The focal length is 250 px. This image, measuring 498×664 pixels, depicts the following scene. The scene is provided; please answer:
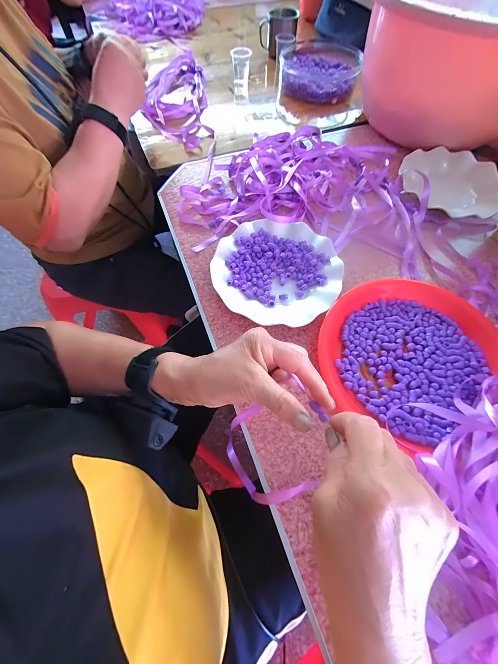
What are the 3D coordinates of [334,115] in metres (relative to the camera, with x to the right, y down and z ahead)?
(0.210, -0.536, 0.626)

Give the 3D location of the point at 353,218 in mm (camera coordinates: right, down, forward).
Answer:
(178, -194, 434)

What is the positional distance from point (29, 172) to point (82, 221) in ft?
0.26

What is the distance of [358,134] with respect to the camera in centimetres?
57.5

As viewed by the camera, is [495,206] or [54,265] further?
[54,265]

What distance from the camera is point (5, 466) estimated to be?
0.17 metres

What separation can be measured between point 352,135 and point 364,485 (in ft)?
2.33

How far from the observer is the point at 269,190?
0.45 meters

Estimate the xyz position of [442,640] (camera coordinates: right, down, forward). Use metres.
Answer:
(0.160, 0.255, 0.210)

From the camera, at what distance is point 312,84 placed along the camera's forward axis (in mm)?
615

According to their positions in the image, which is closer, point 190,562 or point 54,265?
point 190,562

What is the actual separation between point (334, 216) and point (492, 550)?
0.45 m

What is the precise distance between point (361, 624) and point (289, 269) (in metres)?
0.34

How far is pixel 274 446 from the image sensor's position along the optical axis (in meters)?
0.28

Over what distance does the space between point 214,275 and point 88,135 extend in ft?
0.97

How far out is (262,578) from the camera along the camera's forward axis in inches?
12.58

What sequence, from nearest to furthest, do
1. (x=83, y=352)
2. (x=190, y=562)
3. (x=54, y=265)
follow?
(x=190, y=562), (x=83, y=352), (x=54, y=265)

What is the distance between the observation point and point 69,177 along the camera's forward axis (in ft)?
1.22

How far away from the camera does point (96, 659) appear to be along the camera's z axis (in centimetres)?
14.6

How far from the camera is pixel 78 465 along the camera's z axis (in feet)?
0.67

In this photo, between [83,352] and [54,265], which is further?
[54,265]

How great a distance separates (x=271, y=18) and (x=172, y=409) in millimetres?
1029

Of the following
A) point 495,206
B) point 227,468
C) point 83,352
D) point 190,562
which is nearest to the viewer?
point 190,562
